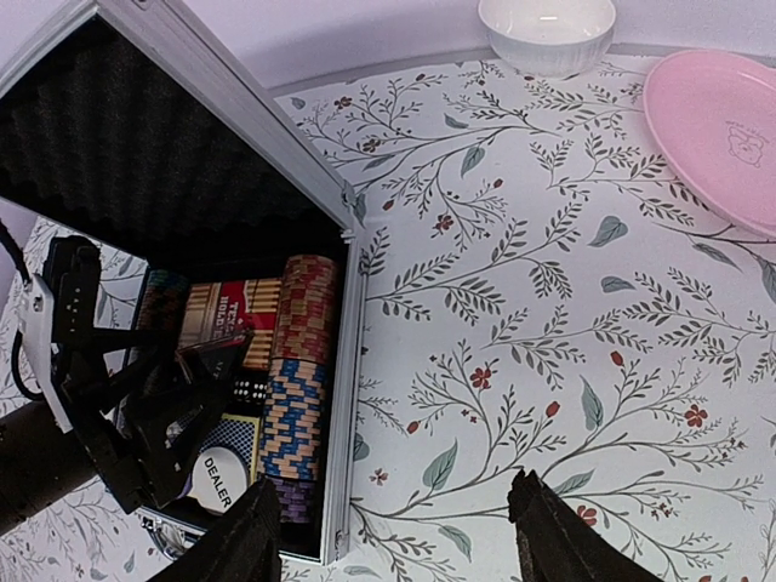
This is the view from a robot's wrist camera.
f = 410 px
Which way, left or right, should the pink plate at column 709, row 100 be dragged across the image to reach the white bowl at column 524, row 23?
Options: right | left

left

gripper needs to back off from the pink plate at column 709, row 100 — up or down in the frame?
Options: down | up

down

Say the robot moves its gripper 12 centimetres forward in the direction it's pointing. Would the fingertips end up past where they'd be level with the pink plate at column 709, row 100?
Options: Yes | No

No

